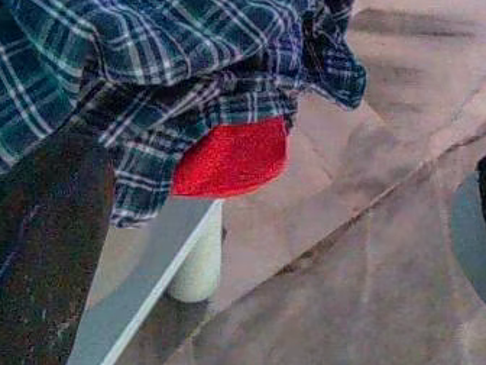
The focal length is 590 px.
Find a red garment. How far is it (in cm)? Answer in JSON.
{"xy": [236, 158], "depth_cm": 23.7}
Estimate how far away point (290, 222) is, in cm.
93.3
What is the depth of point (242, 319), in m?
0.824
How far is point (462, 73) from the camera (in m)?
1.239
